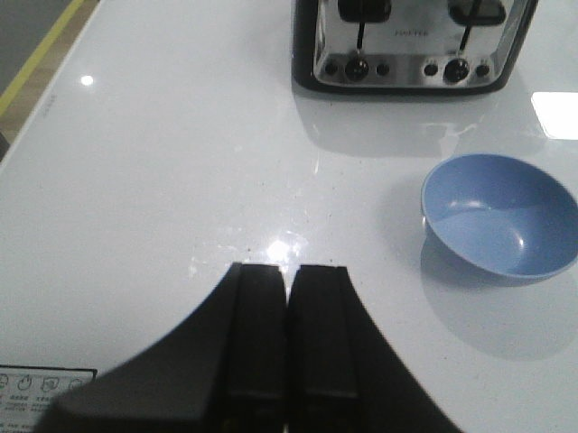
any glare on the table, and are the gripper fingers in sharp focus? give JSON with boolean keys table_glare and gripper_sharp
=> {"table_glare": true, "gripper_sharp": false}
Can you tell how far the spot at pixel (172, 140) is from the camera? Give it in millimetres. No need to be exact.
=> 522
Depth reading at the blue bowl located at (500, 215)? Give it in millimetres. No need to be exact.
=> 438
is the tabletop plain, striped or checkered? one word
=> Plain
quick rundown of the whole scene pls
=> A shiny white table has a silver and black appliance with levers and knobs at the back and an empty blue bowl on the right. Dark gripper fingers come in from the bottom, and part of a light panel with small printed symbols shows at the lower left. Most of the tabletop is clear.
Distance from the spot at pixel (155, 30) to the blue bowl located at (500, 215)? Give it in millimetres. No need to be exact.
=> 544
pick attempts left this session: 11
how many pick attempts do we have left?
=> 11 pick attempts
